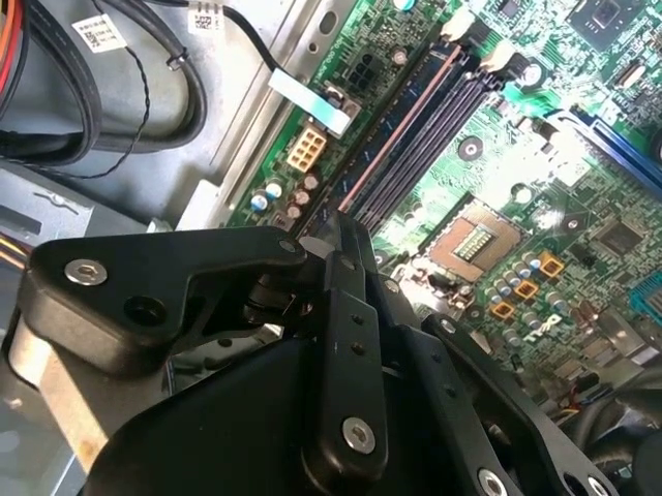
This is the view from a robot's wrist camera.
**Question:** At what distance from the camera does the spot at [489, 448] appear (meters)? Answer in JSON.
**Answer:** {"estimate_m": 0.072}

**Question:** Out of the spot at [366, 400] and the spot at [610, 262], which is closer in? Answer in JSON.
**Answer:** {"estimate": "spot at [366, 400]"}

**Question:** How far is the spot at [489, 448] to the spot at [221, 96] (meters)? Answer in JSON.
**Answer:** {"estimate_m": 0.182}

